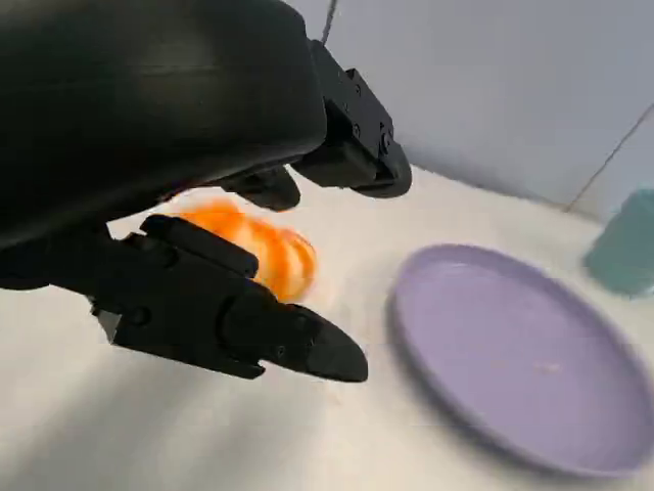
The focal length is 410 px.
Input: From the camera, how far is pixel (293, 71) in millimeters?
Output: 76 mm
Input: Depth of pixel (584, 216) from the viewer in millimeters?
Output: 549 mm
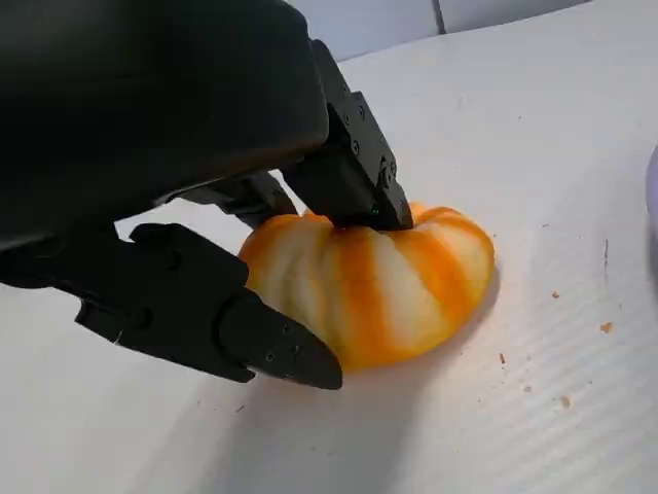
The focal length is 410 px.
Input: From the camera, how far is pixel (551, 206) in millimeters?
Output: 188 mm
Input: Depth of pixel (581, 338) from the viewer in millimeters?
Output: 137 mm
